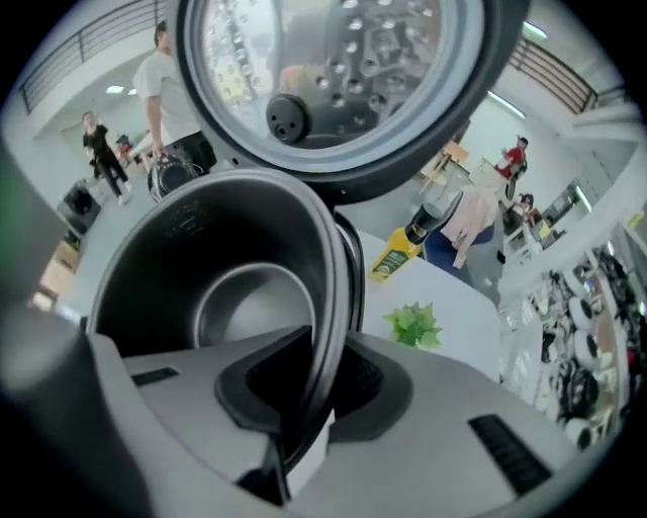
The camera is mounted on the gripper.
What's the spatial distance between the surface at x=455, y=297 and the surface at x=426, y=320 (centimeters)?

23.4 cm

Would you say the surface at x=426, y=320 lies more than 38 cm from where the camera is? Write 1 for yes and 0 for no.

0

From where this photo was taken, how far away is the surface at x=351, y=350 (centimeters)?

9.0 cm

